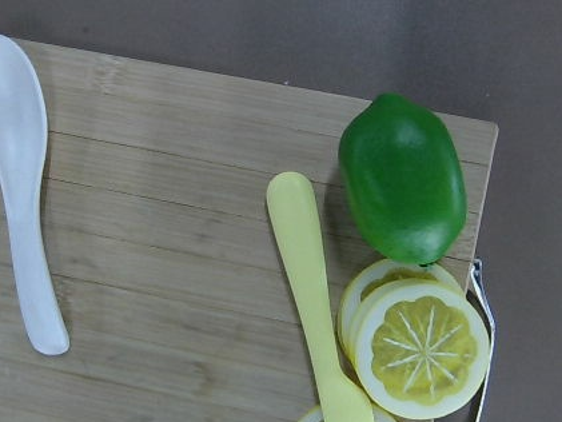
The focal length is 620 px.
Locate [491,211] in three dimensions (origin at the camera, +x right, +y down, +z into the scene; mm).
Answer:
(102, 0, 298)

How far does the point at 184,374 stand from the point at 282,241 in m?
0.08

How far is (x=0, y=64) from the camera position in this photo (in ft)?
0.93

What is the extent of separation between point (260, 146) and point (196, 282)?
0.07 meters

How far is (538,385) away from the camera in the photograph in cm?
29.3

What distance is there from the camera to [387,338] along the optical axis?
268 mm

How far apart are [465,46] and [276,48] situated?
0.301 feet

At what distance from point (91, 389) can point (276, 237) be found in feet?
0.38

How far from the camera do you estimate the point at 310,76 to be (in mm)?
307

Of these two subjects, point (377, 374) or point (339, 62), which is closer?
point (377, 374)

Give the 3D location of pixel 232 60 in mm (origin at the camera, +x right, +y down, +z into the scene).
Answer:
(-24, -75, 310)

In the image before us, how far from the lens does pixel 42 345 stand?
0.942ft

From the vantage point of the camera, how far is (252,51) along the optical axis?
0.31 meters

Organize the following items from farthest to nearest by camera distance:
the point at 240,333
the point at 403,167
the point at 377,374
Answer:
the point at 240,333 > the point at 377,374 > the point at 403,167

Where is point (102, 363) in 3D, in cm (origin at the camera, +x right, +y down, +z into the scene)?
(-8.5, 7.3, 29.1)

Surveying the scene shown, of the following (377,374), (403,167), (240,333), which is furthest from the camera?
(240,333)

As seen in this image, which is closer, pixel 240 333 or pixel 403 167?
pixel 403 167

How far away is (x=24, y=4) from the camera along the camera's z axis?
31.9 centimetres

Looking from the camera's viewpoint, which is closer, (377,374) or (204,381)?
(377,374)

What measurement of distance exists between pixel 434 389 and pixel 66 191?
0.633 ft

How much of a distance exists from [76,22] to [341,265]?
181 millimetres

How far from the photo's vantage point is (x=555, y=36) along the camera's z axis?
0.30 m

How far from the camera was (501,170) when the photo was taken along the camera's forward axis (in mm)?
299
